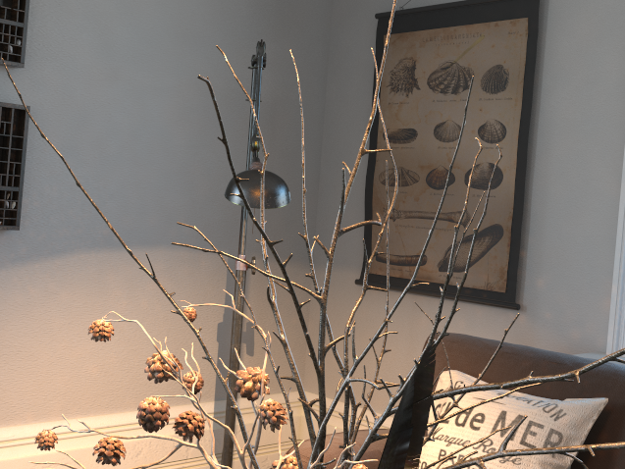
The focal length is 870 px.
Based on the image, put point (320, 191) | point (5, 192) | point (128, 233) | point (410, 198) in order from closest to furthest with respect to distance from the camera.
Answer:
point (5, 192)
point (128, 233)
point (410, 198)
point (320, 191)

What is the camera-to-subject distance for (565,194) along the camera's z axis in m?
3.04

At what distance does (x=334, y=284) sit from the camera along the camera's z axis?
3.82 meters

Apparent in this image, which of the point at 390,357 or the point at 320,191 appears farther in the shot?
the point at 320,191

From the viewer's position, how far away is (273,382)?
3.81 metres

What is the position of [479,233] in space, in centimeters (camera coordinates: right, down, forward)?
(62, -1, 324)

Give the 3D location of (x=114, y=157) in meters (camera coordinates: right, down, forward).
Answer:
(-0.73, -0.28, 3.17)

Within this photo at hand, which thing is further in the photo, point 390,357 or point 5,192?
point 390,357

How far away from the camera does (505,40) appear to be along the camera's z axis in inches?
125

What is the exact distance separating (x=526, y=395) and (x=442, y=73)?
4.86ft

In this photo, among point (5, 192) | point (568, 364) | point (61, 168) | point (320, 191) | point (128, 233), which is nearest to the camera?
point (568, 364)

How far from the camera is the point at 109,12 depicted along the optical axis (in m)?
3.11

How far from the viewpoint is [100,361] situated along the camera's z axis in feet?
10.5

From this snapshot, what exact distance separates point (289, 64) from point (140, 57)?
0.75m

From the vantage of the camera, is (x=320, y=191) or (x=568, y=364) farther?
(x=320, y=191)

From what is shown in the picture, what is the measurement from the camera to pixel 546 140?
3098mm

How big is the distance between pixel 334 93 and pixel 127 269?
1.25 metres

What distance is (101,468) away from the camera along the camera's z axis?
3.18 metres

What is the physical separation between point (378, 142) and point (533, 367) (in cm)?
144

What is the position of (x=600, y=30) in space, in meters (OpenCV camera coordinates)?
(0.97, -0.69, 2.97)

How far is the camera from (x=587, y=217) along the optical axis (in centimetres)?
298

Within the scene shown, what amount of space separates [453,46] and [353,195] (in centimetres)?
78

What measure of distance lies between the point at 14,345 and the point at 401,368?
1509mm
